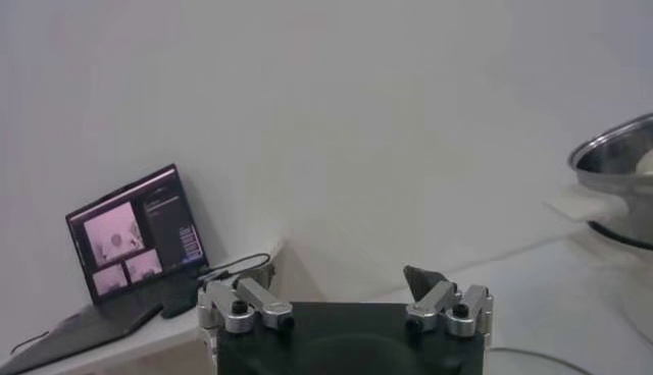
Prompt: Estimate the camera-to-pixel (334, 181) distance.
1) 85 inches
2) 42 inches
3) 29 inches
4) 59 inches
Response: 3)

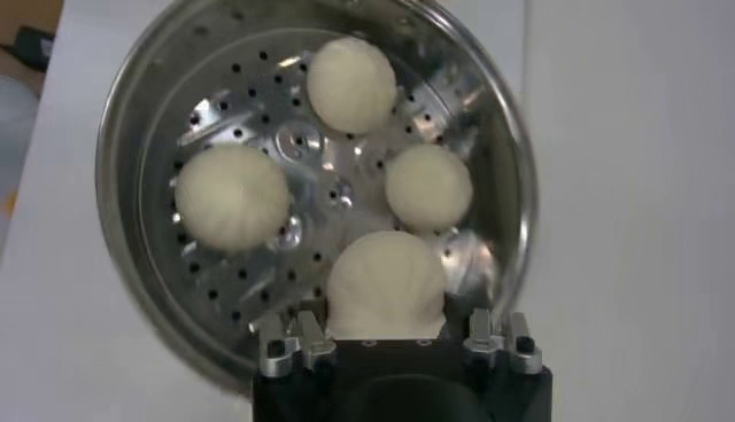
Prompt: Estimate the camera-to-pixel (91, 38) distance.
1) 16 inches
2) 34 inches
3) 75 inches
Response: 1)

